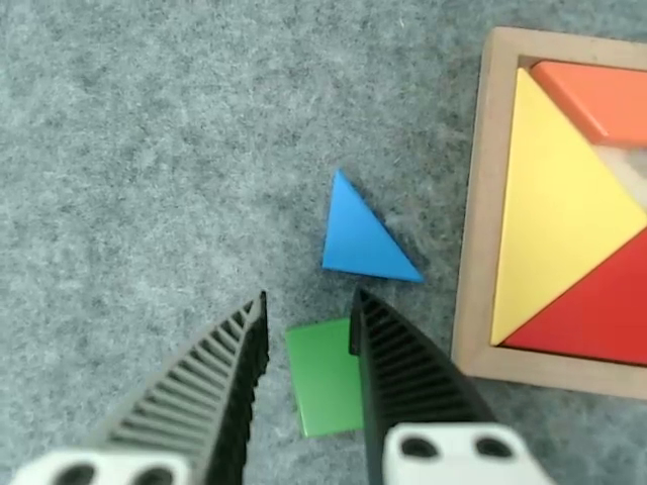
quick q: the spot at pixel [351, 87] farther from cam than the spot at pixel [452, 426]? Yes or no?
yes
